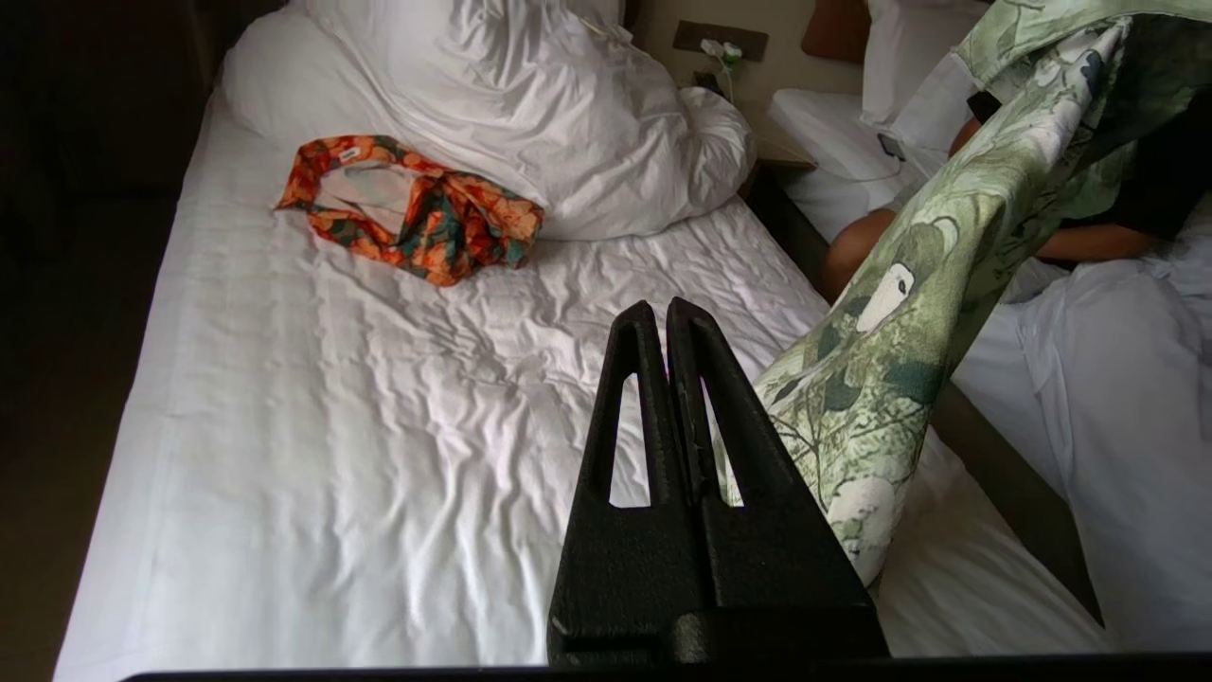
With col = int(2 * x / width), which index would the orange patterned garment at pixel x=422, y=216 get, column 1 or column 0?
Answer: Column 0
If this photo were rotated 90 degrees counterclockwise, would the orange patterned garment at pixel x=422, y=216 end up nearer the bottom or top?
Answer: Bottom
